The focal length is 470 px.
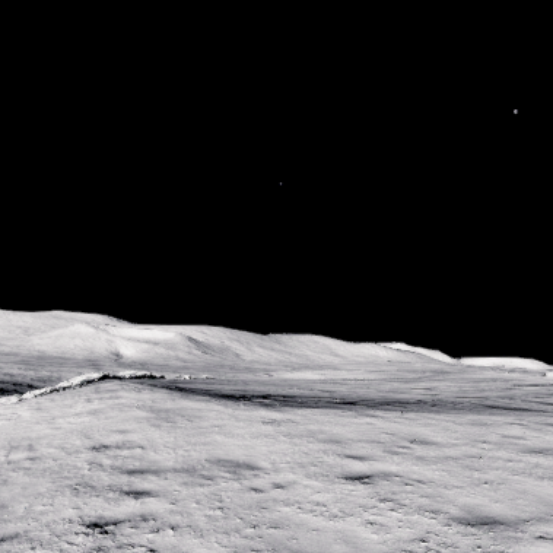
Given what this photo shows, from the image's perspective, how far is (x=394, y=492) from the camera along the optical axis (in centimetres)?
709

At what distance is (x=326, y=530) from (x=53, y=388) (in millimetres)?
20191

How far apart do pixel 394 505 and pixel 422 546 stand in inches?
46.1

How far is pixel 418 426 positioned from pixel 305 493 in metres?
5.11

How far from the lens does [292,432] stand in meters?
10.6

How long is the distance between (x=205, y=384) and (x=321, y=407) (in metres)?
11.7

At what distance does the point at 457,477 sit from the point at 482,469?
31.5 inches

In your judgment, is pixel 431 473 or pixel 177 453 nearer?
pixel 431 473

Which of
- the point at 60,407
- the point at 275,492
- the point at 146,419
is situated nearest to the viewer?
the point at 275,492

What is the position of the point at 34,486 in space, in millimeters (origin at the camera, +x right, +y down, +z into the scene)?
(-4352, 3839, 7870)

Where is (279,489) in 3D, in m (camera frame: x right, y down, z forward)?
(0.05, 3.58, 7.32)

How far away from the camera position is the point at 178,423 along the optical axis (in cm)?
1155

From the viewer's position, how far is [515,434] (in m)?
10.7

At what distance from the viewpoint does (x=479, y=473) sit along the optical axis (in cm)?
804

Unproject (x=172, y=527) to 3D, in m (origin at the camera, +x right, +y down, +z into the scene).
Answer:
(-1.41, 3.47, 5.95)

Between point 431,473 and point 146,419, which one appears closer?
point 431,473

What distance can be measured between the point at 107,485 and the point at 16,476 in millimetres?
2340

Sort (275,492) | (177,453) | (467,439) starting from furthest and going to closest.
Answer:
(467,439) > (177,453) > (275,492)

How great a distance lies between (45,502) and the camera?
707 cm

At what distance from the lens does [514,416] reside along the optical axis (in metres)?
12.5

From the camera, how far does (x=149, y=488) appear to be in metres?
7.45

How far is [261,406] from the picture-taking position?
1344cm

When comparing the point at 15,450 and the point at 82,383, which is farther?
the point at 82,383
